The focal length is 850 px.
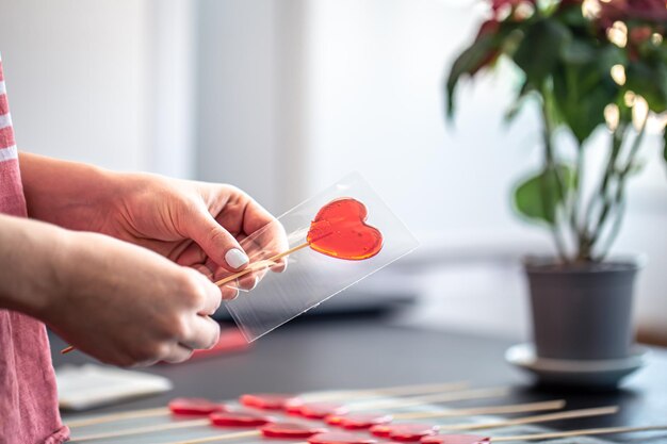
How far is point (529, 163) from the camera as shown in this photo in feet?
14.4

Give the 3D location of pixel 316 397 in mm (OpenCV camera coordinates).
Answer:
(-24, 258, 1250)

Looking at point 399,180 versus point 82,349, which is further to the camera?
point 399,180

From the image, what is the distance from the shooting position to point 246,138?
3.71 meters

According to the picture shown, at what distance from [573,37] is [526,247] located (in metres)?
3.14

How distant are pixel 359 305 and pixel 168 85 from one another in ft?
4.58

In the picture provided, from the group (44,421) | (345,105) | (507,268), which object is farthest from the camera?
(507,268)

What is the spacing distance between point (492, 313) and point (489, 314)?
0.8 inches

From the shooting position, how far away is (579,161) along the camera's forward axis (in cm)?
141

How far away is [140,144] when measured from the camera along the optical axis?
9.96 feet

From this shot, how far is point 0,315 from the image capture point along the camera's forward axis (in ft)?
2.69

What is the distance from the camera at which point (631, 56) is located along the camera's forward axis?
1280 mm

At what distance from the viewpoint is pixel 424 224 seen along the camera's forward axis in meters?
3.89

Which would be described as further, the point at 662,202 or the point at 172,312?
the point at 662,202

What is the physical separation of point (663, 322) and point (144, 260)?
11.6 feet

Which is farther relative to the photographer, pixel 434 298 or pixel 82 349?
pixel 434 298

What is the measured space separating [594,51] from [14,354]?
2.96ft

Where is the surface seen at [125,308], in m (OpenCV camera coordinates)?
(-0.16, 0.07, 0.67)

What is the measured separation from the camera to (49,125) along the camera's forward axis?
109 inches

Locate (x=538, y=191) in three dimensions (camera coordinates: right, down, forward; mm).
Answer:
(347, -52, 1444)

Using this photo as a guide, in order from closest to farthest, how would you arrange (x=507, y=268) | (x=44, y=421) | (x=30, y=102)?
(x=44, y=421)
(x=30, y=102)
(x=507, y=268)

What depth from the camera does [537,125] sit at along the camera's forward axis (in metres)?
4.52

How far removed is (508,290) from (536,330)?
3.00 m
